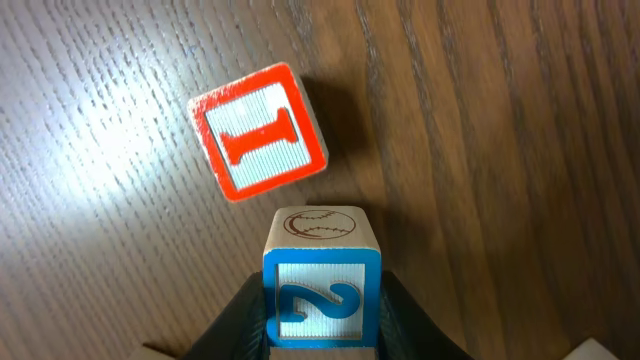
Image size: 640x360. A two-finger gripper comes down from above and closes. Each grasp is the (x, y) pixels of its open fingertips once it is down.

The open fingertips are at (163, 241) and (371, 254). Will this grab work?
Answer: No

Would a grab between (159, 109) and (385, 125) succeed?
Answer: Yes

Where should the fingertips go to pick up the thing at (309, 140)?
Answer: [[200, 160], [348, 100]]

